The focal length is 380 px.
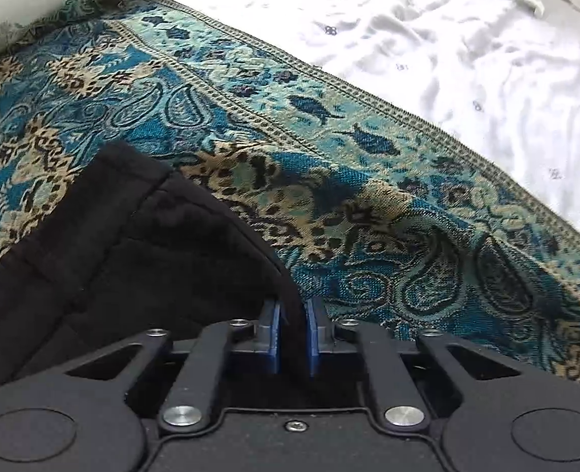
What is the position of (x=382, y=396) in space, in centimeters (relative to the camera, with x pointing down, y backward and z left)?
(3.1, -6.7, -1.8)

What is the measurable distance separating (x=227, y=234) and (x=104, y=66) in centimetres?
22.5

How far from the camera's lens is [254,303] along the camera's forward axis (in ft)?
0.516

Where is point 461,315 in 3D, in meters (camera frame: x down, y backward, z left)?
(0.041, -0.173, -0.085)

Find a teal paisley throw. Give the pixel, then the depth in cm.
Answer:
(348, 178), 19.2 cm

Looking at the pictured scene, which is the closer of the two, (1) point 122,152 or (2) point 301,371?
(2) point 301,371

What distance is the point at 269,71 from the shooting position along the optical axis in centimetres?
27.6

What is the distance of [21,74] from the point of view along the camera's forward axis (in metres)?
0.280

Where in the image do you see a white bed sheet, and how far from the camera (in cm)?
[474,46], 33.3 cm

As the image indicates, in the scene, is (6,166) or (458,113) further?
(458,113)

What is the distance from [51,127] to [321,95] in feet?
0.674

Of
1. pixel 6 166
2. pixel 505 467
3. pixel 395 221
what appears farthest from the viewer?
pixel 6 166

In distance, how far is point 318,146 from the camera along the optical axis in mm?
234

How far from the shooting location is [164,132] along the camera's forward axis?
0.767 feet

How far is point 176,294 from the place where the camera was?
0.162 meters

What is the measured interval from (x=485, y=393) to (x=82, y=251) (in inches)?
7.26

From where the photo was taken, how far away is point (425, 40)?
32.4cm

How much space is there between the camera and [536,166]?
0.801 ft

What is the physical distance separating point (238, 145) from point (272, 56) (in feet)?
0.410
